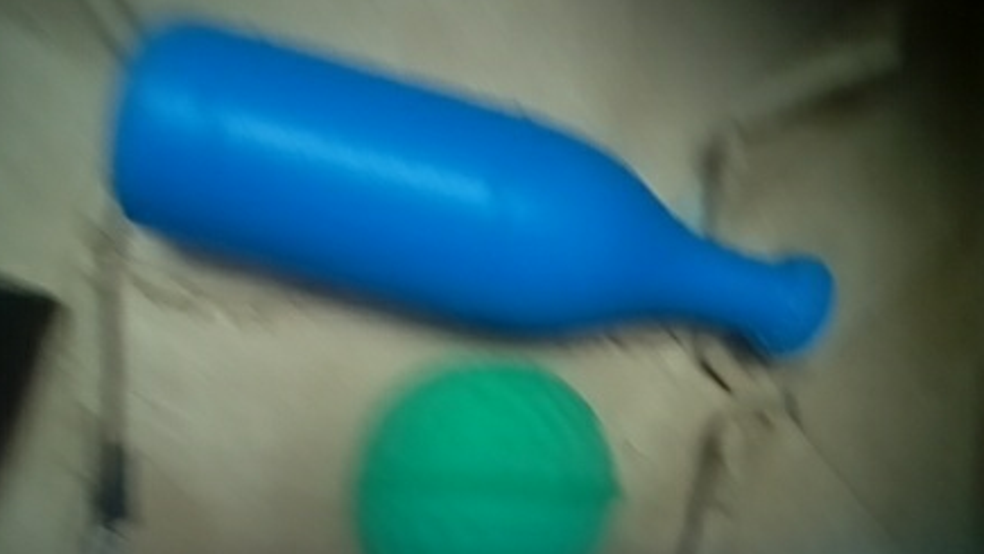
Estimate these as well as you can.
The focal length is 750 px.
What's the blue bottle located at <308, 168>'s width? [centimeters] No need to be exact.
Maybe 3cm.

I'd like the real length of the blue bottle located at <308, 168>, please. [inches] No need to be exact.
Probably 5in.

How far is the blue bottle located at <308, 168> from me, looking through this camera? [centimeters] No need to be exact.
11cm from the camera.

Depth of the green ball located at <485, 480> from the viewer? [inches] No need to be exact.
Approximately 4in.

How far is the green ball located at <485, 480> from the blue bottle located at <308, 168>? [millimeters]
Looks like 50mm.

